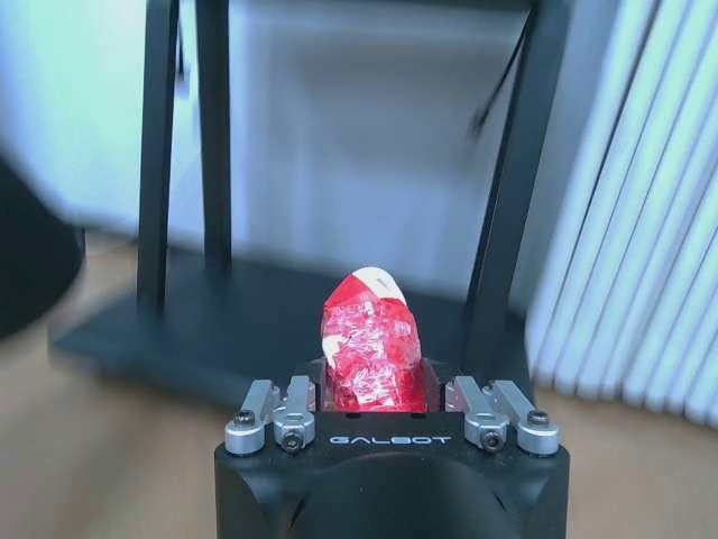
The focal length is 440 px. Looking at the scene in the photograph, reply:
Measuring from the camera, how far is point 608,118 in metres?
0.558

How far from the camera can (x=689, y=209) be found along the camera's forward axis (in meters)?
0.571

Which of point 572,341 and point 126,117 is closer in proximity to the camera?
point 572,341

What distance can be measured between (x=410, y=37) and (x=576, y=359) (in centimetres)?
57.4

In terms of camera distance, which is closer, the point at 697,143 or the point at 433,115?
the point at 697,143

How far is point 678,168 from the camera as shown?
0.553 metres

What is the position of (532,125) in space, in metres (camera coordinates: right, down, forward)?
(0.194, -0.159, 0.474)

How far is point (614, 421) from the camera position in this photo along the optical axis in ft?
2.137

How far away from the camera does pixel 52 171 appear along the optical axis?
1060 millimetres

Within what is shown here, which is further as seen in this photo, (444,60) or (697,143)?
(444,60)

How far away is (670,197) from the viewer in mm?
568

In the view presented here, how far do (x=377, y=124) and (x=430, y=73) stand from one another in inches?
4.73

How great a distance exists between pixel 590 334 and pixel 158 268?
647 millimetres

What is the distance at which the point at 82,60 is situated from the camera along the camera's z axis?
915 millimetres

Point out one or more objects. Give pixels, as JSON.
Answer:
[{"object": "crinkled red wrapper", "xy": [373, 356]}]

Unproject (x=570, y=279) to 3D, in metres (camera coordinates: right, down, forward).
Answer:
(0.317, 0.010, 0.640)

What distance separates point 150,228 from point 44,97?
0.636 metres

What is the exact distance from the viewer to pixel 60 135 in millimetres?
1010
